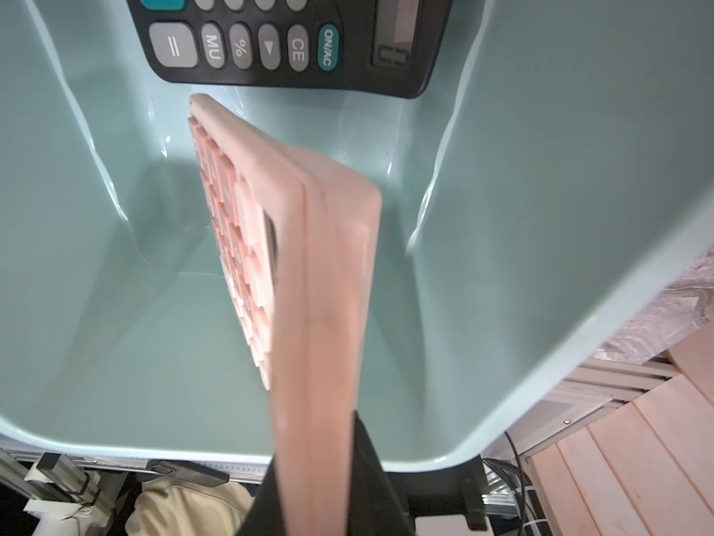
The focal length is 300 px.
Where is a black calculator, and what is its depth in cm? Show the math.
Position in the image: (357, 45)
Edges: (143, 48), (438, 48)
Span in pixels = 438 - 143 = 295 px
True span: about 14.4 cm
Depth = focal length * true span / span in pixels = 300 * 14.4 / 295 = 14.6 cm
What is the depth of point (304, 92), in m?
0.175
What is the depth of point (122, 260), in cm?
18.8
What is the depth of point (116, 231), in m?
0.184
